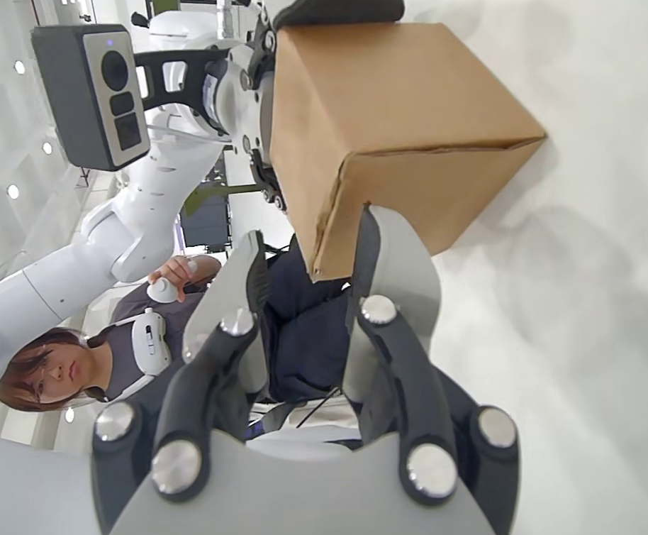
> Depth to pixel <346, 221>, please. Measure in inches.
about 5.2 inches
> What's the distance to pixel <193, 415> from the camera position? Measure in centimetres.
about 6.5 centimetres
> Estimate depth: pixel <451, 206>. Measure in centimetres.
about 14.2 centimetres
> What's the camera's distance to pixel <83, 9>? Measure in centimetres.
about 535.6 centimetres
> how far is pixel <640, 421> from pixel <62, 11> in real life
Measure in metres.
about 8.551 metres
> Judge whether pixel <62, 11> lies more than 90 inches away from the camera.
yes
